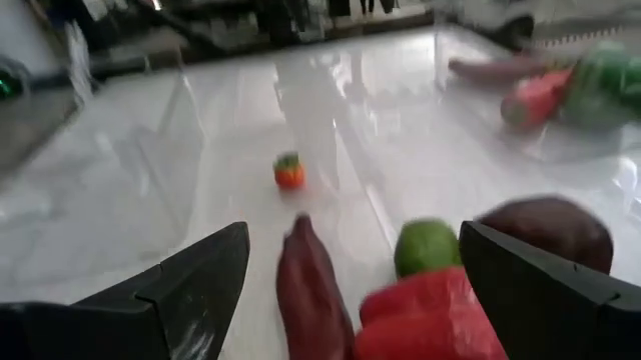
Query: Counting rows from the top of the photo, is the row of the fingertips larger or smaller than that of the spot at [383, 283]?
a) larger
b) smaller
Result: b
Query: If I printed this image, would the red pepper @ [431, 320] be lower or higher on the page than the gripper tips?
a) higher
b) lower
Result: b
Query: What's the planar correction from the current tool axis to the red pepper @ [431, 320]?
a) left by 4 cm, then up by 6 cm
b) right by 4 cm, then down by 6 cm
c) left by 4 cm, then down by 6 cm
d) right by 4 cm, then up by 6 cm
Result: b
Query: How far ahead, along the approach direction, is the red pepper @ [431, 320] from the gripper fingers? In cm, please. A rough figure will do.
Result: 3 cm
